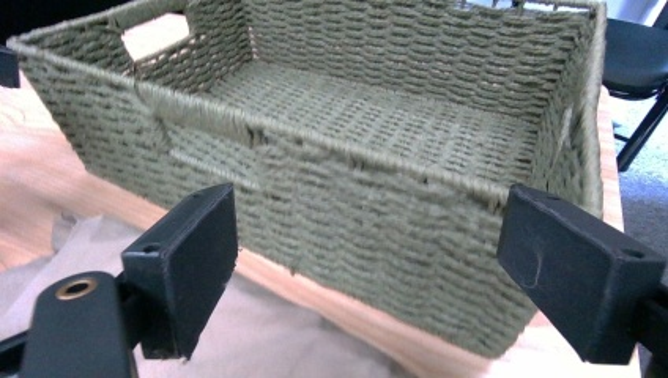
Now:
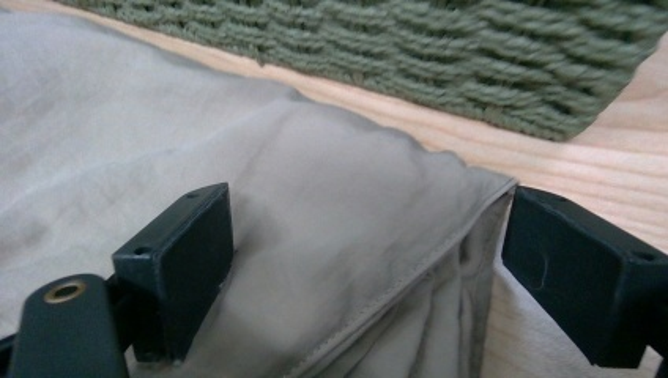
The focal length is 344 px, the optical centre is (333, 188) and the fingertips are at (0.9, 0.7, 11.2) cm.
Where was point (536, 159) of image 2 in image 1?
[471, 372]
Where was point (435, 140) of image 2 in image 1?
[408, 350]
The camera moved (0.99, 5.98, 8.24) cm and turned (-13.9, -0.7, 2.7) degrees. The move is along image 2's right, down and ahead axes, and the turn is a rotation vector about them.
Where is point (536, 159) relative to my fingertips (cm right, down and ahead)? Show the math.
Same point in image 1: (471, 372)
Lens distortion: small
Corrected for the turn = (471, 372) rotated by (13.9, 0.7, -2.7) degrees = (469, 270)
Shift in y = 270 − 159 = 111 px
Pixels from centre = 270 − 188 = 82 px
Depth = (focal length × move down − pixels from centre × move ahead) / shift = (344 × 5.98 − 82 × 8.24) / 111 = (2057.12 − 675.68) / 111 = 1381.44 / 111 = 12.4 cm
Right of the camera = (x − centre x) × depth / focal length = (536 − 333) × 12.4 / 344 = 7.3 cm
Down from the camera = (y − centre y) × depth / focal length = (159 − 188) × 12.4 / 344 = -1.0 cm
Offset = (right, down, depth) − fingertips = (7.3, -1.0, 12.4) − (0.9, 0.7, 11.2) = (6.4, -1.7, 1.2) cm
If I closed now, would that point be between the fingertips? no
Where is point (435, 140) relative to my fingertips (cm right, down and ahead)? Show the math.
Same point in image 1: (408, 350)
Lens distortion: small
Corrected for the turn = (408, 350) rotated by (13.9, 0.7, -2.7) degrees = (412, 254)
Shift in y = 254 − 140 = 114 px
Pixels from centre = 254 − 188 = 66 px
Depth = (focal length × move down − pixels from centre × move ahead) / shift = (344 × 5.98 − 66 × 8.24) / 114 = (2057.12 − 543.84) / 114 = 1513.28 / 114 = 13.3 cm
Right of the camera = (x − centre x) × depth / focal length = (435 − 333) × 13.3 / 344 = 3.9 cm
Down from the camera = (y − centre y) × depth / focal length = (140 − 188) × 13.3 / 344 = -1.9 cm
Offset = (right, down, depth) − fingertips = (3.9, -1.9, 13.3) − (0.9, 0.7, 11.2) = (3.0, -2.6, 2.1) cm
If I closed now, would that point be between the fingertips? no
